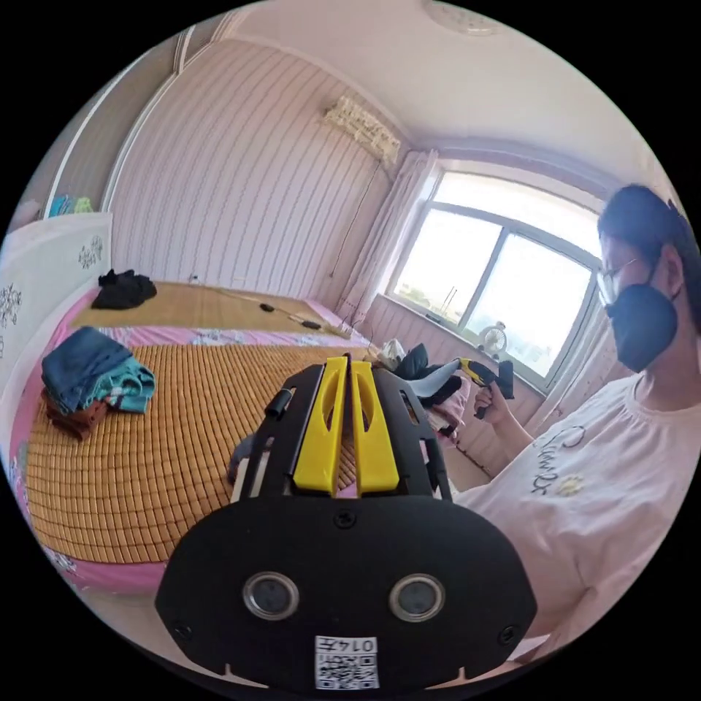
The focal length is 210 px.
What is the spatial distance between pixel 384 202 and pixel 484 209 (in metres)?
1.176

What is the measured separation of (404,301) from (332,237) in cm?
112.8

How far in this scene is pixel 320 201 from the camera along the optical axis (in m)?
1.719

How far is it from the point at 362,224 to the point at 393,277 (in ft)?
2.532

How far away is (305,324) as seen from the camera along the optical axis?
1.626m

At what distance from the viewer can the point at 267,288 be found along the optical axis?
1.966 meters

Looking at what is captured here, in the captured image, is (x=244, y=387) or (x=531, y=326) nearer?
(x=244, y=387)

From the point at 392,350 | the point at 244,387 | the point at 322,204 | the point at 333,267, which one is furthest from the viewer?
the point at 333,267

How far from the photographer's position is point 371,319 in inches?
101.46

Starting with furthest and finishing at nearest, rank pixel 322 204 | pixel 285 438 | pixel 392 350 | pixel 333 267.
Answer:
pixel 333 267
pixel 322 204
pixel 392 350
pixel 285 438

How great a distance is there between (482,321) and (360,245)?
169.8 cm

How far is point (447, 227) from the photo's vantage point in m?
1.892

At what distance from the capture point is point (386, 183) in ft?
6.436

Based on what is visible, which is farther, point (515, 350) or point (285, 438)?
point (515, 350)

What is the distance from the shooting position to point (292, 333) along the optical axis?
142.1cm

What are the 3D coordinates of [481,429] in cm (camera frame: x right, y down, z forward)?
(121.7, 68.7, 166.9)

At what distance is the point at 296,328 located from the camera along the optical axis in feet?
4.965

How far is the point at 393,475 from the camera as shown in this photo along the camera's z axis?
0.204 feet

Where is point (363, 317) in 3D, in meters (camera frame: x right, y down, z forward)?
(0.114, -0.494, 2.488)

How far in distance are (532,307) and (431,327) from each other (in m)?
1.051

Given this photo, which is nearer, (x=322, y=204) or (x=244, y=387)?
(x=244, y=387)

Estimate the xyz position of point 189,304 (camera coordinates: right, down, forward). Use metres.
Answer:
(-1.148, -0.373, 1.133)

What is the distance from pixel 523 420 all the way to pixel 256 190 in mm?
3094
